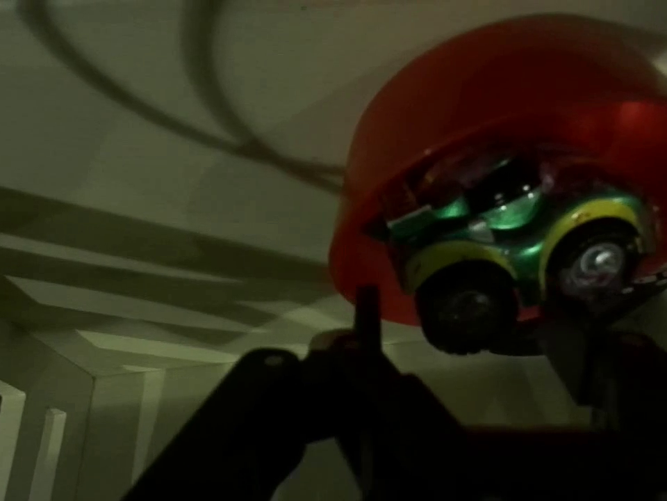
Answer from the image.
(1) closer to camera: point [605, 276] or the red bowl @ [479, 76]?
Solution: the red bowl @ [479, 76]
(2) Camera-to-point [406, 270] range? No need to be exact. Spell it out.
Solution: fourteen centimetres
(3) Give me the depth of point [572, 339]. No need to be exact. Spell it out.
Solution: fourteen centimetres
(4) the depth at point [184, 192]? No need to be exact. Spell it out.
Solution: nineteen centimetres
(5) Would point [202, 49] be farther from the viewpoint than point [246, 371]?
Solution: yes
(6) distance from camera to point [7, 69]? No need to be exact. Spell it out.
Solution: fourteen centimetres
(7) What's the straight distance from point [246, 371] over to point [572, 339]? No need to be exact. Spell it out.
Solution: nine centimetres
